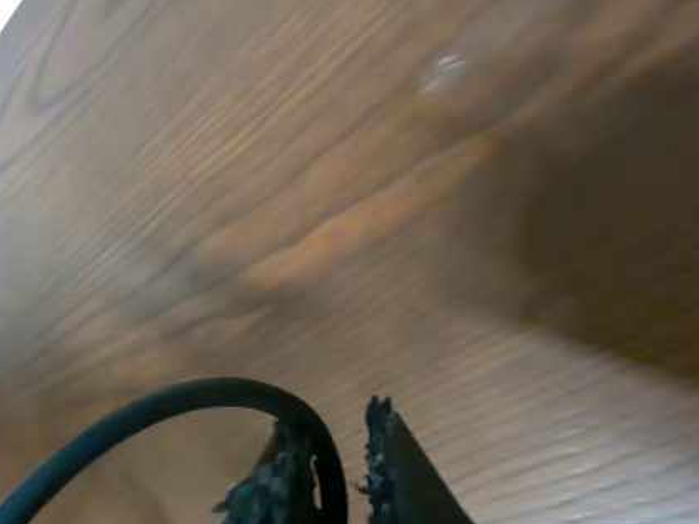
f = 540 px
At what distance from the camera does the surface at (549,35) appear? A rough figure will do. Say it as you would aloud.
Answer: One hundred eighty millimetres.
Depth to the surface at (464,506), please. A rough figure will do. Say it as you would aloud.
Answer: One hundred seventy-four millimetres.
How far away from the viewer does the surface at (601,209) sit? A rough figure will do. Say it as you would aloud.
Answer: One hundred sixty-four millimetres.
